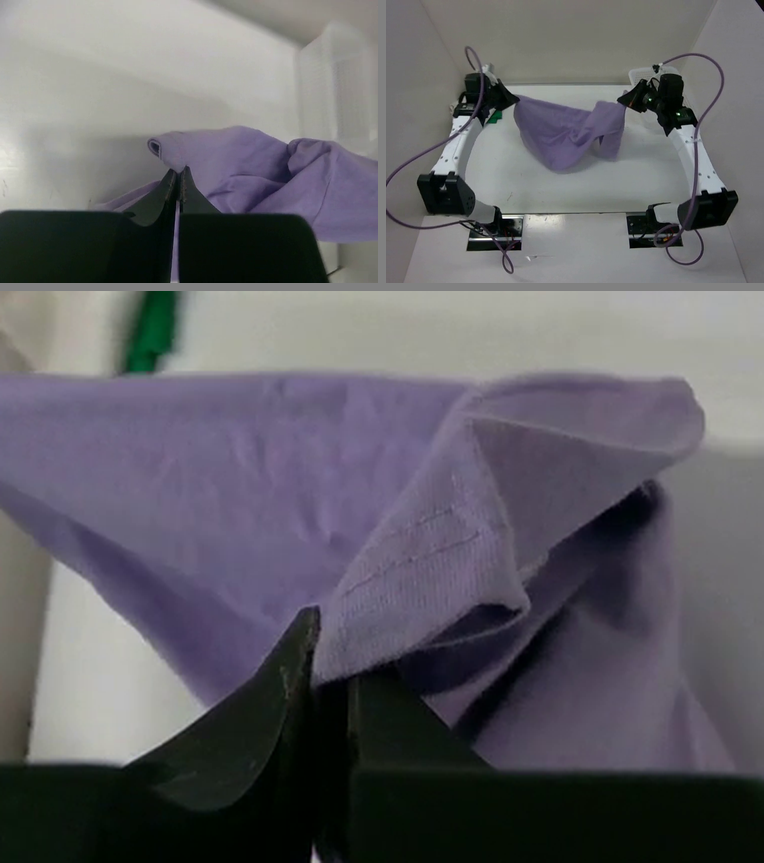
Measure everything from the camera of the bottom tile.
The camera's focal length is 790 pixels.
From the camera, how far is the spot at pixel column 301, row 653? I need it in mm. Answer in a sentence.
Along the camera's viewing axis, the spot at pixel column 301, row 653 is 120 mm out.
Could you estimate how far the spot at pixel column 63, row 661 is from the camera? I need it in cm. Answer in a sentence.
The range from the camera to the spot at pixel column 63, row 661 is 80 cm.
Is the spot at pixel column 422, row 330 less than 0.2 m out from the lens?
no
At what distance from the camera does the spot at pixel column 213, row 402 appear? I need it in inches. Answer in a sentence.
Relative to the camera, the spot at pixel column 213, row 402 sits at a depth of 14 in.
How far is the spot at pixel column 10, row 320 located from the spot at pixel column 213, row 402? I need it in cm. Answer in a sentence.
Measured point to point, the spot at pixel column 10, row 320 and the spot at pixel column 213, row 402 are 58 cm apart.
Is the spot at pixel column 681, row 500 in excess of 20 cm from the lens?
yes
